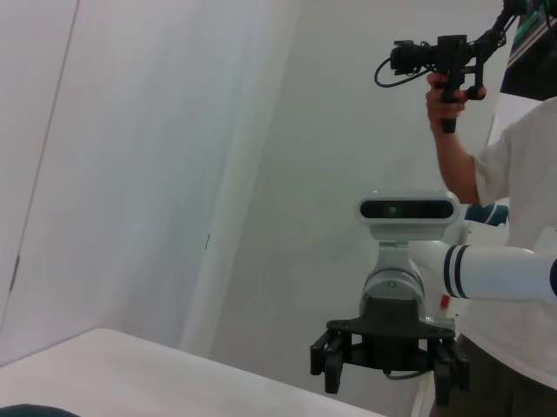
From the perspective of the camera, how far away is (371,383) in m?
1.583

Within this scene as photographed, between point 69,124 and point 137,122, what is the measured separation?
16.6 cm

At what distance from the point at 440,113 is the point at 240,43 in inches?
17.34

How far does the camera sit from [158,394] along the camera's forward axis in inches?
28.63

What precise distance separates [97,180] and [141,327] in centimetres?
43.1

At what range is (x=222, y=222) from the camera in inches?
54.91

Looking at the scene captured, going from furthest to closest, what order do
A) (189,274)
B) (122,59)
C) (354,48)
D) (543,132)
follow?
1. (354,48)
2. (189,274)
3. (543,132)
4. (122,59)

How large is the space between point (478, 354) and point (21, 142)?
2.849 feet

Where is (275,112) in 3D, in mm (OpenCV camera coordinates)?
(7, -291, 1562)

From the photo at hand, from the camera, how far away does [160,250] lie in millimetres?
1039

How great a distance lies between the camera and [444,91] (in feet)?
2.987

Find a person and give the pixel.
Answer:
[513, 218]

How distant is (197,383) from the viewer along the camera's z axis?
2.619ft

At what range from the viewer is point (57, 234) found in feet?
2.245

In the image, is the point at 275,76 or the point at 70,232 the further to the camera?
the point at 275,76

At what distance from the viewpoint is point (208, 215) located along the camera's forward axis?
1261 millimetres

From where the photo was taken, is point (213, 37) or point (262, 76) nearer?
point (213, 37)

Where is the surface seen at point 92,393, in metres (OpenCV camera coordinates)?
(-0.229, 0.233, 0.680)
